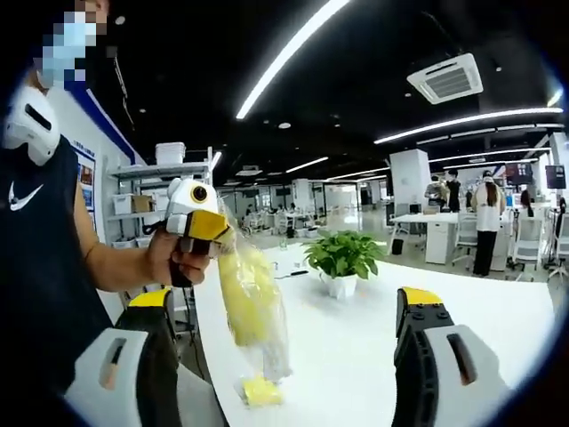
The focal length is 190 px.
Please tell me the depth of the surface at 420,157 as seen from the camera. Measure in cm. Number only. 439.7
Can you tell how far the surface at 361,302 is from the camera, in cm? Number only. 72.9
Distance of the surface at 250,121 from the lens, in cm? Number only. 310.6
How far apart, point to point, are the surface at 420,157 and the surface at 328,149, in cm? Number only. 293.4
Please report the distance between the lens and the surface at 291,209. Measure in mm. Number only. 5963
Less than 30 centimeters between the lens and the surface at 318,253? No
